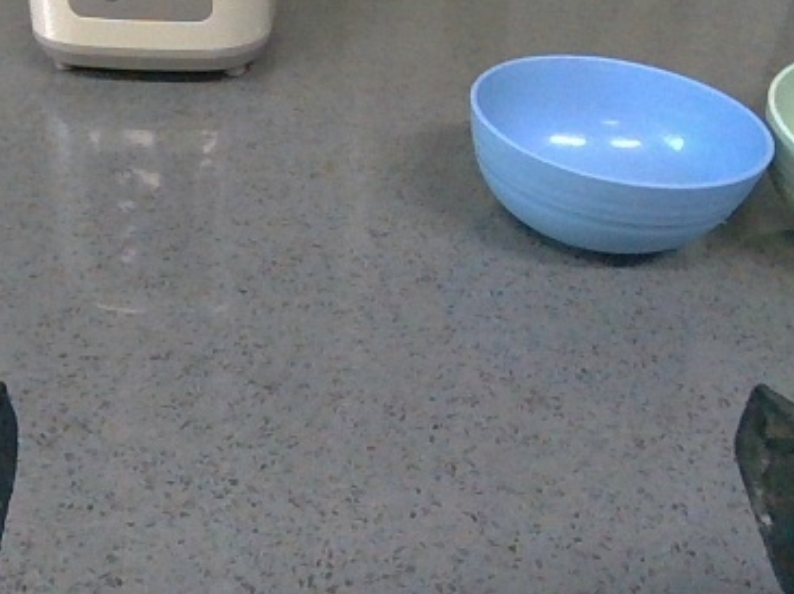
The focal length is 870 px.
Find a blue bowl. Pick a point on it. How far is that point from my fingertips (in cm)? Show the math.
Where the fingertips would meet: pixel (363, 416), depth ≈ 10.2 cm
Blue bowl: pixel (619, 157), depth ≈ 44.3 cm
Forward = object depth - fingertip depth = 44.3 - 10.2 = 34.1 cm
Right of the fingertips ≈ 16.1 cm
Down from the fingertips ≈ -6.1 cm
Straight-line distance = √(forward² + right² + down²) = √(34.1² + 16.1² + (-6.1)²) = 38.2 cm
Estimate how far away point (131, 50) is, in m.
0.52
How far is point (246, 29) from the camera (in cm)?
52.4
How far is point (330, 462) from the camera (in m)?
0.28
